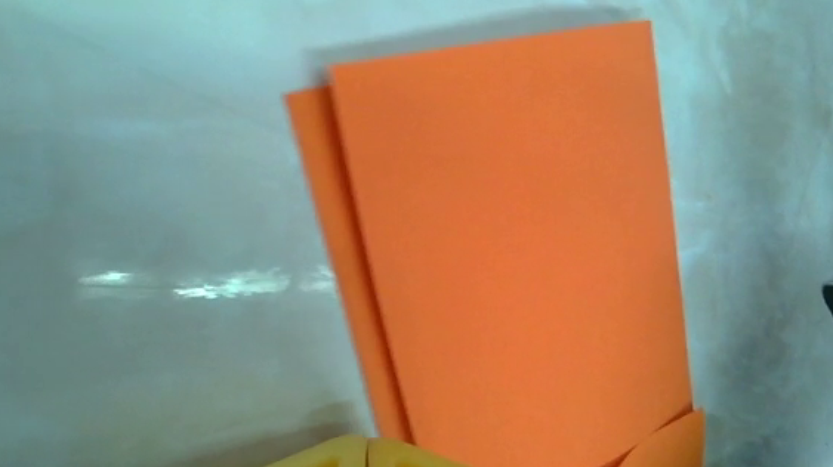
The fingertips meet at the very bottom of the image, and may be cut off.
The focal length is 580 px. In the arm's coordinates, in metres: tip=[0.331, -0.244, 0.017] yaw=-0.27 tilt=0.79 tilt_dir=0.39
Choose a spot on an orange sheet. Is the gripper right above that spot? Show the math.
Orange sheet: pixel (508, 160)
Where the gripper would land: (363, 462)
Gap right in the picture ~ 0.033 m
Gap up in the picture ~ 0.052 m
Picture right, in the arm's axes = (cos(yaw), sin(yaw)) = (cos(-0.27), sin(-0.27)) = (0.964, -0.267)
Picture up, in the arm's axes = (-sin(yaw), cos(yaw)) = (0.267, 0.964)
Move = gap right * picture right + gap up * picture up = 0.033 * (0.964, -0.267) + 0.052 * (0.267, 0.964) = (0.046, 0.041) m
New position = tip + move = (0.331, -0.244) + (0.046, 0.041) = (0.377, -0.203) m
Length of the move = sqrt(0.046**2 + 0.041**2) = 0.062 m
Lined up (within 0.02 m)? 0.062 >= 0.02, so no
